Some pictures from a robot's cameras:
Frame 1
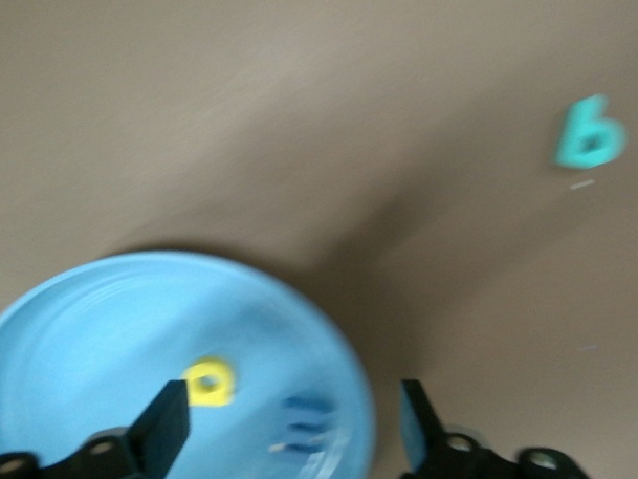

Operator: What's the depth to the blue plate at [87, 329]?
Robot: ~0.201 m
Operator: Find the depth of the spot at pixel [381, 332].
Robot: ~0.221 m
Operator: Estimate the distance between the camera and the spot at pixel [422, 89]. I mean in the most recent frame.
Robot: ~0.194 m
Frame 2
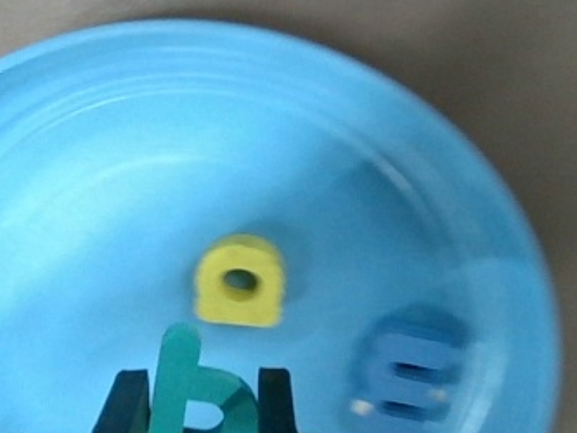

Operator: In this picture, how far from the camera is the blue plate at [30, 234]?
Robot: ~0.189 m
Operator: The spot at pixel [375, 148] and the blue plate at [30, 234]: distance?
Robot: ~0.100 m
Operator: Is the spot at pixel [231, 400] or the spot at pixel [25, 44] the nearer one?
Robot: the spot at pixel [231, 400]
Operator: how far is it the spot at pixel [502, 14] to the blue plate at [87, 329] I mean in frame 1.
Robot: ~0.252 m
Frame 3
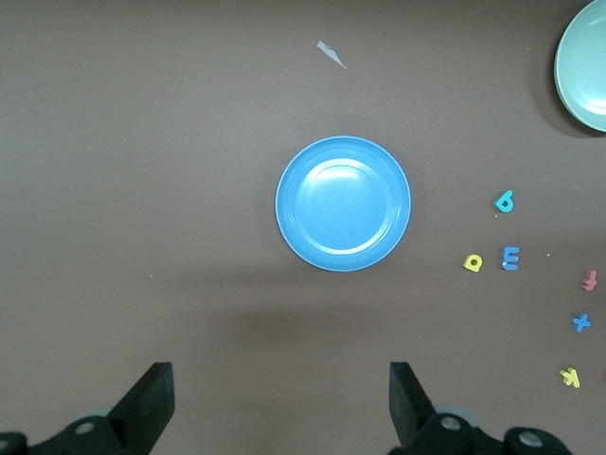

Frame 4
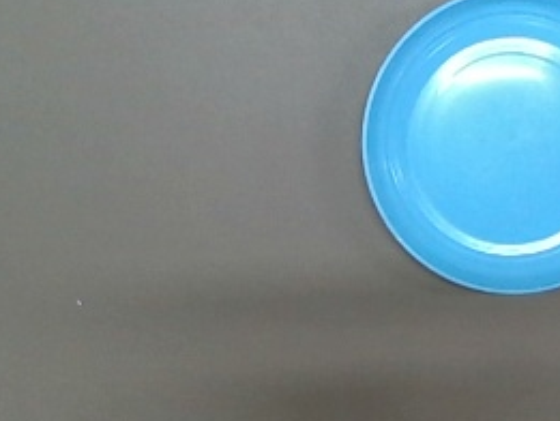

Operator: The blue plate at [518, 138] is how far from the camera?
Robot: ~0.531 m
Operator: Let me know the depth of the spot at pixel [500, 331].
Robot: ~0.555 m
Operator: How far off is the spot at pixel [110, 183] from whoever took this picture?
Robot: ~0.581 m
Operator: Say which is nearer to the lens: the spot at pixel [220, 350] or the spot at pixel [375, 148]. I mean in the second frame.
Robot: the spot at pixel [375, 148]
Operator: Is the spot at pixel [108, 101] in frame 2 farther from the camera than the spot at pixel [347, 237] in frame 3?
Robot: no
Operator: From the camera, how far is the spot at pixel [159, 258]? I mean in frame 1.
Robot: ~0.178 m
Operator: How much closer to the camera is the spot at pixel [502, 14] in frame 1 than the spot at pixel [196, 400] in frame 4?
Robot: 0.401 m
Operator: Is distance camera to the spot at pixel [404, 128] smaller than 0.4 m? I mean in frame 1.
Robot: yes
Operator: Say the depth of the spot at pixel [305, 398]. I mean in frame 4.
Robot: ~0.579 m
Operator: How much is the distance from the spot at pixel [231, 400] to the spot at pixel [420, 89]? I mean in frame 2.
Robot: ~0.094 m
